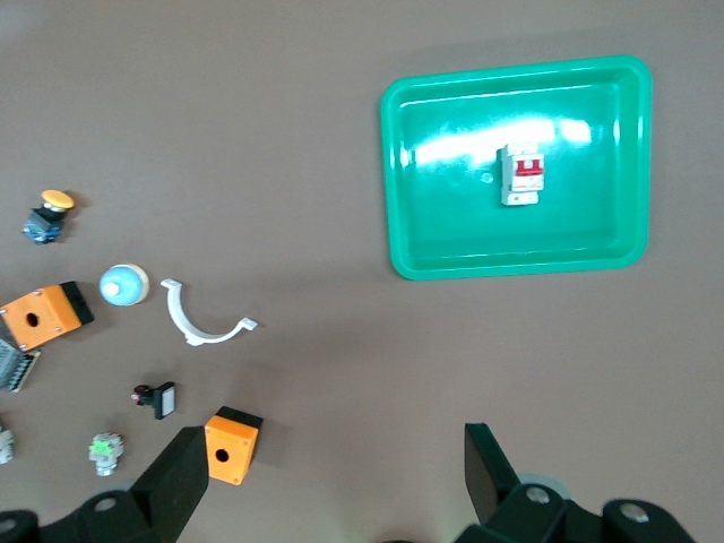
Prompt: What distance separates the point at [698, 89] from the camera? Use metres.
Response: About 0.546 metres

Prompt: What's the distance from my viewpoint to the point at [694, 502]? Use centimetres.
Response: About 64.1 centimetres

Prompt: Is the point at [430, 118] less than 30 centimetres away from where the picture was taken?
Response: Nope

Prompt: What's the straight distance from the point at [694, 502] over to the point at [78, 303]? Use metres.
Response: About 0.972 metres

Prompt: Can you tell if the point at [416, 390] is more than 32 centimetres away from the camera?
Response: Yep

